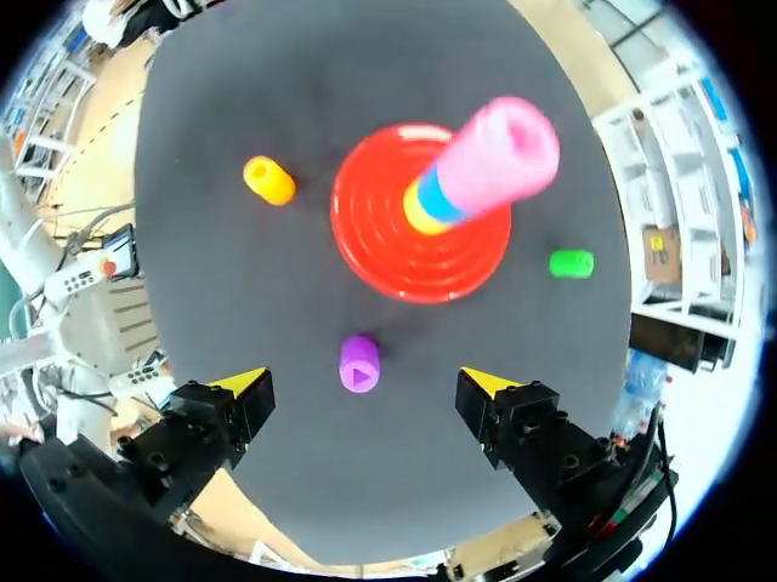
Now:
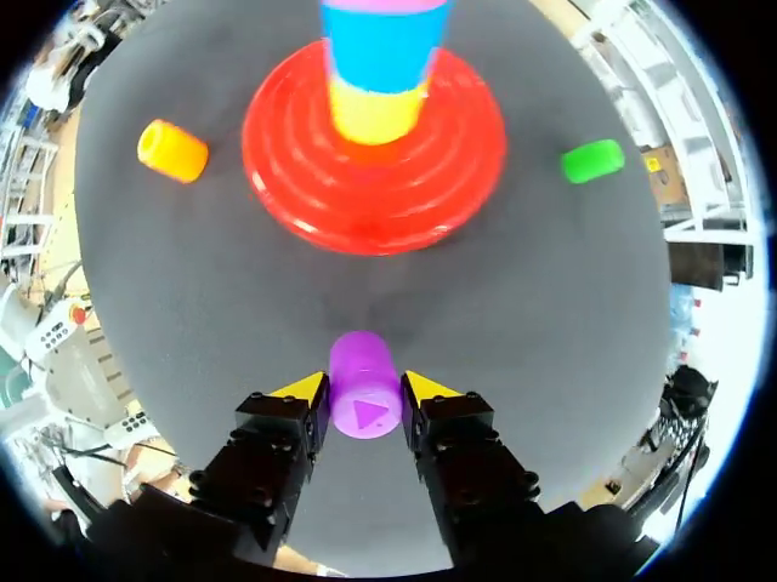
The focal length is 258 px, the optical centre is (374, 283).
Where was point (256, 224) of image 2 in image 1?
[326, 257]
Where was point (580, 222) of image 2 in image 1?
[551, 303]
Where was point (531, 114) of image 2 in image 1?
[540, 216]
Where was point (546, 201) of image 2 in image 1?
[529, 285]
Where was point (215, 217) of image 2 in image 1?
[292, 241]
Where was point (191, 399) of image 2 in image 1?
[228, 370]
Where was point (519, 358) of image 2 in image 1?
hidden
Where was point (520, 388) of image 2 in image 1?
hidden
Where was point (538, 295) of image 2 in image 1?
[504, 348]
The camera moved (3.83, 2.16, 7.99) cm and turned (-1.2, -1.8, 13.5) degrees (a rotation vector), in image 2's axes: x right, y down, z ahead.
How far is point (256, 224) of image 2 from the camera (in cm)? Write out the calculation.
Match in image 1: (326, 257)
Lens distortion: too large to triangulate
Depth ≈ 16.1 cm
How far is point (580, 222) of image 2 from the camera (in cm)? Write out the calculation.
Match in image 1: (551, 303)
Lens distortion: too large to triangulate
Depth ≈ 16.5 cm
